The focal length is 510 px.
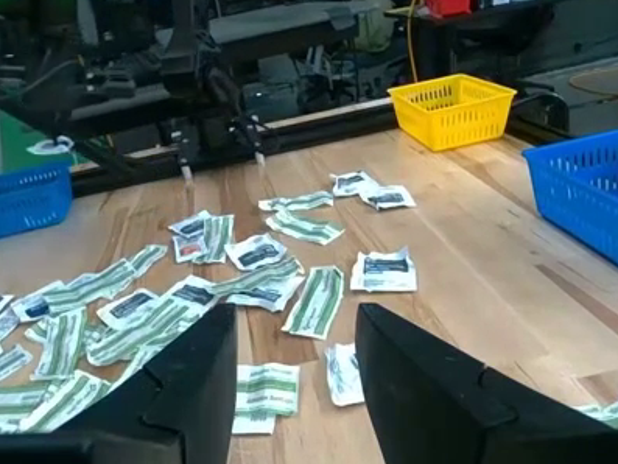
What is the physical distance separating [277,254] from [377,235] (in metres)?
0.093

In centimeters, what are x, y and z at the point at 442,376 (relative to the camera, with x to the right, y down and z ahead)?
(1.9, 2.0, 7.3)

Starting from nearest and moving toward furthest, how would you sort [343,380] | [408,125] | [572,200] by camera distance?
[343,380] < [572,200] < [408,125]

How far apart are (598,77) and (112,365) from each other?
161.99 inches

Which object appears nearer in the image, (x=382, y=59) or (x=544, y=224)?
(x=544, y=224)

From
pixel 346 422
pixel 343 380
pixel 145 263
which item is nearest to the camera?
pixel 346 422

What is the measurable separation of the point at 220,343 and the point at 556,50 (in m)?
4.322

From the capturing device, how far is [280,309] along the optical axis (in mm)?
390

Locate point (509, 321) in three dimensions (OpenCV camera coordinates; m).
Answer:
(0.129, 0.059, 0.344)

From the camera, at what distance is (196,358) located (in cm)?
7.6

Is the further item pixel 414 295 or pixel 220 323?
pixel 414 295

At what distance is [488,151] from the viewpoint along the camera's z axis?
618mm

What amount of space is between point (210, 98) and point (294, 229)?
286 millimetres

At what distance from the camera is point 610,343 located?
0.316 meters

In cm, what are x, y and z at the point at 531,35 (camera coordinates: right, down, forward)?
(149.7, -134.0, 361.7)

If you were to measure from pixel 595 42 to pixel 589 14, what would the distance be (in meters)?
0.209

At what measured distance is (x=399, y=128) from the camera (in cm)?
75.3

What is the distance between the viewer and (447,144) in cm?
64.4

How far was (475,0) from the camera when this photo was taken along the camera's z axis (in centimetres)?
228.1

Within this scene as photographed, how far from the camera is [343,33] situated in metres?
1.056

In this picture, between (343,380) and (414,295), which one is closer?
(343,380)

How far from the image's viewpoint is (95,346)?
1.223 feet

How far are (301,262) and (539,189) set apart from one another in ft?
0.685
